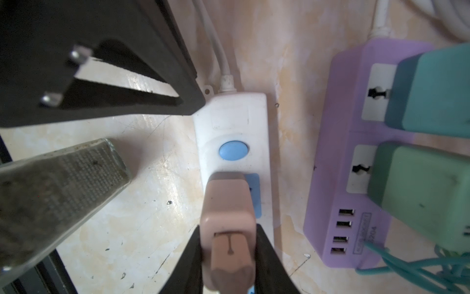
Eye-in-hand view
distance the white power strip at (234, 119) and the pink plug at (228, 203)
(A) 3 centimeters
(B) 5 centimeters

B

depth from camera for the pink plug
(A) 4 centimeters
(B) 8 centimeters

B

What's the straight distance from the purple power strip at (338, 152) over to the green adapter at (419, 183)?
(A) 4 centimeters
(B) 1 centimeter
(C) 2 centimeters

A

Tell me the distance from the viewpoint to the round blue button.
(A) 51 centimeters
(B) 11 centimeters
(C) 24 centimeters

B

depth check: the green adapter vs the purple power strip at (338, 152), which is farther
(A) the green adapter
(B) the purple power strip

B

How far is the white power strip at (234, 119) from where the picture was taken?
(A) 21 centimeters
(B) 11 centimeters

B

Please tell me how long the round blue button is. No need to be exact.

2 centimeters.

